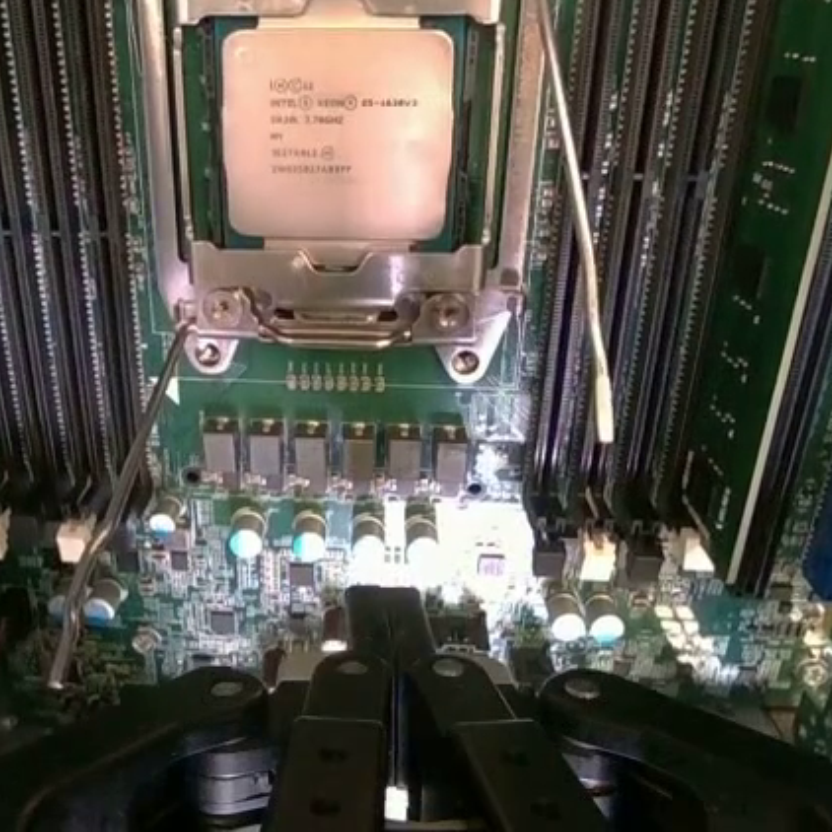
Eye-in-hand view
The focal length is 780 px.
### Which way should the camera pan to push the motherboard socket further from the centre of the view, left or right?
right

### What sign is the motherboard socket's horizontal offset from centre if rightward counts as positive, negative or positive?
negative

